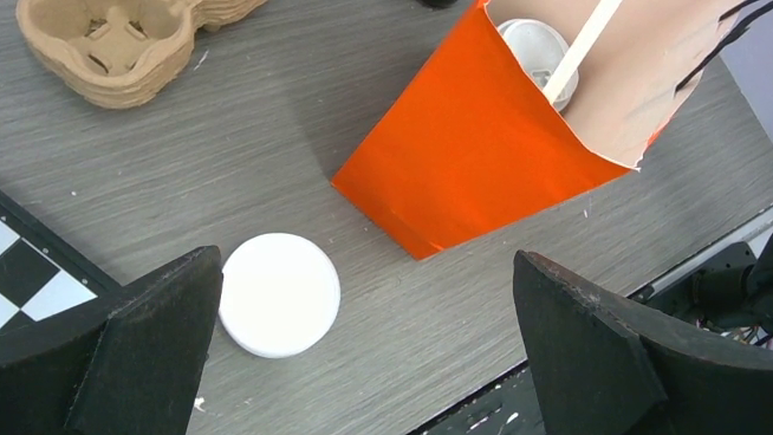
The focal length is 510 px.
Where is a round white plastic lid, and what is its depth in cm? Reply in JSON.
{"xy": [279, 293], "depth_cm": 38.5}
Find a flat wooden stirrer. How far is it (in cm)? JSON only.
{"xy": [606, 1], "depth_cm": 34.5}
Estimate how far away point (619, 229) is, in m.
0.56
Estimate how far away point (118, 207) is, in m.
0.41
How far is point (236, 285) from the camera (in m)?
0.38
